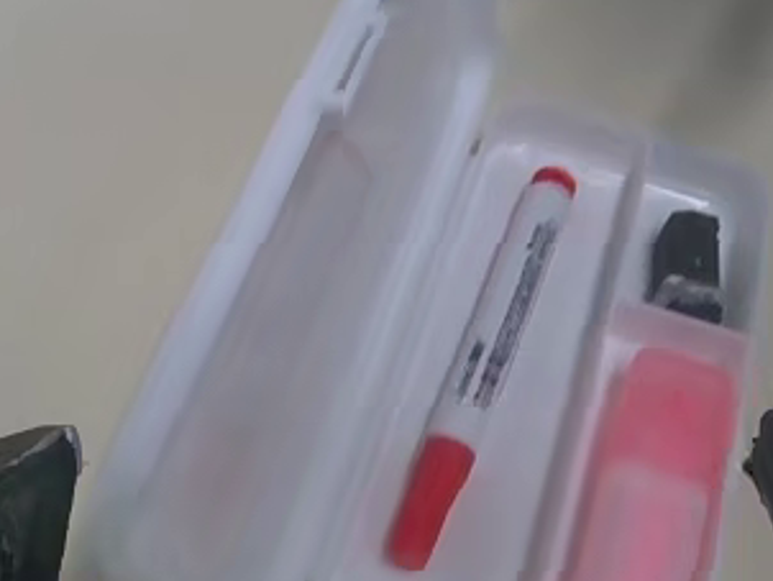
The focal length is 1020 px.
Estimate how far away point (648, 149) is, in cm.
29.7
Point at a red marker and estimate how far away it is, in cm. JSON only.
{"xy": [487, 351], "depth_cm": 26.0}
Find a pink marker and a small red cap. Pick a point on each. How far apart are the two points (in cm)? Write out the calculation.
Pink marker: at (664, 436), depth: about 24.5 cm
Small red cap: at (441, 467), depth: about 24.0 cm
Gap in the image plane: about 5.5 cm
Depth gap = 24.5 - 24.0 = 0.5 cm
Straight-line distance = sqrt(gap in the image plane^2 + depth gap^2) = sqrt(5.5^2 + 0.5^2) = 5.5 cm
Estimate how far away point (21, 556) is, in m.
0.086
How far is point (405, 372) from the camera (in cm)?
26.1
